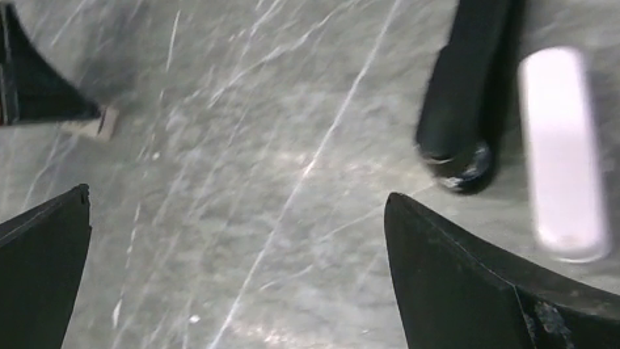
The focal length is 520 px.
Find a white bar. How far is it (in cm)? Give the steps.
Pixel: (566, 155)
Endpoints: (549, 49), (575, 262)
Span in the image = sqrt((575 - 549)^2 + (262 - 49)^2) = 215 px
Real span: about 10.5 cm
Distance = focal length * real span / span in the image = 520 * 10.5 / 215 = 25.4 cm
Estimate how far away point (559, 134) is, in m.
0.244
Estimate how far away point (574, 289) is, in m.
0.080
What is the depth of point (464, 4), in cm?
28.2
